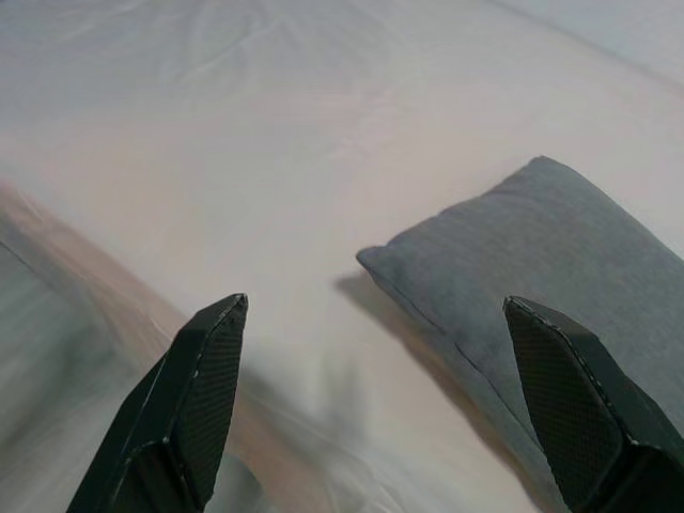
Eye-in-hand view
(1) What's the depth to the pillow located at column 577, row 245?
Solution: Close to 308 millimetres.
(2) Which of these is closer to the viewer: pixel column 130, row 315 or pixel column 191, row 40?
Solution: Pixel column 130, row 315, it seems.
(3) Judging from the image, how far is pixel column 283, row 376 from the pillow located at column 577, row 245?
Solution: Looks like 241 millimetres.
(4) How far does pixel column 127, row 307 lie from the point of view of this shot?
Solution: About 401 millimetres from the camera.
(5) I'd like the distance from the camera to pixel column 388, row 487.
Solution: 319 millimetres.
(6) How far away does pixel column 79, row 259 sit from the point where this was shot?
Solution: About 423 millimetres.
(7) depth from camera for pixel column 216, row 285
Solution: It's 391 millimetres away.
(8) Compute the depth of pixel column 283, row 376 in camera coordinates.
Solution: Close to 348 millimetres.
